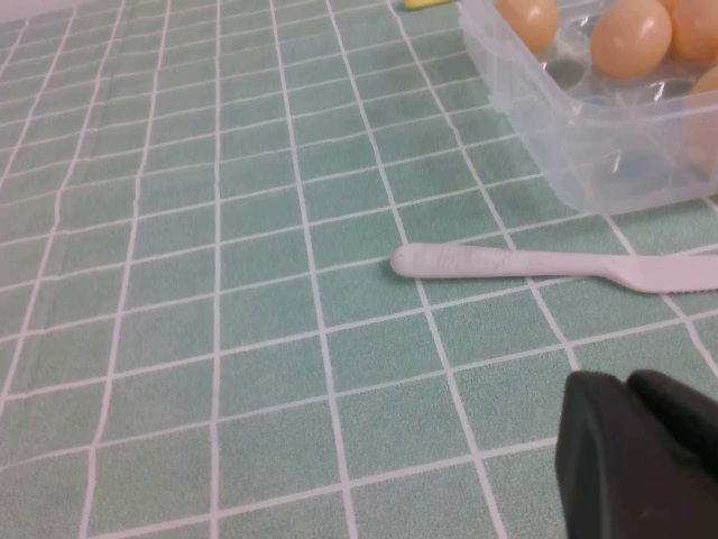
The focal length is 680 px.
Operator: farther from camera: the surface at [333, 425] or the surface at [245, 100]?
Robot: The surface at [245, 100] is the more distant one.
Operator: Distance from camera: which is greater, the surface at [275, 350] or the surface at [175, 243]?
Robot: The surface at [175, 243] is deeper.
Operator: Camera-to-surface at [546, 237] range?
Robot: Close to 0.362 metres.
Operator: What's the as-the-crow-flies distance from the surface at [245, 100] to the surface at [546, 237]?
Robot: The distance is about 0.279 metres.
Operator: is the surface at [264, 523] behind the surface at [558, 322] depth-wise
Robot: no
